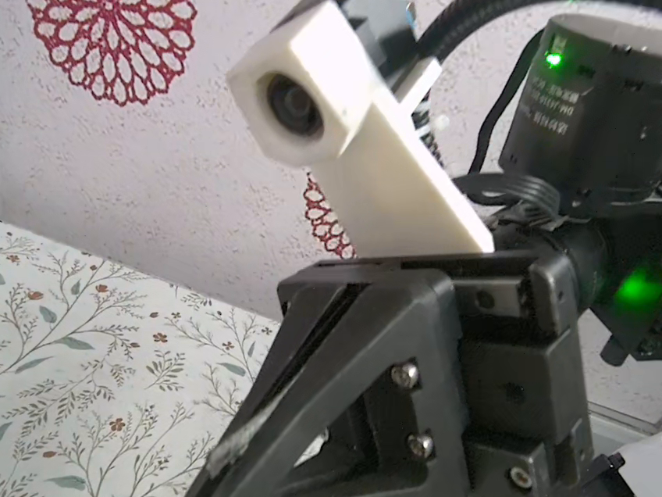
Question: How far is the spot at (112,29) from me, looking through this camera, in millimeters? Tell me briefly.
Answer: Depth: 627 millimeters.

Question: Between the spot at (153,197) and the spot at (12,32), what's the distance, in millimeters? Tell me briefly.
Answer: That's roughly 243 millimeters.

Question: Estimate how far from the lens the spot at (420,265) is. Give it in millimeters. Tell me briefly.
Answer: 165 millimeters.

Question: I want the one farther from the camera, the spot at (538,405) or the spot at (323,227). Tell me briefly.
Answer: The spot at (323,227).

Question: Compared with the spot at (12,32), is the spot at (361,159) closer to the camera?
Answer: yes

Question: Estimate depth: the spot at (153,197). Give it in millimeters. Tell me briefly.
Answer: The camera is 710 millimeters from the spot at (153,197).

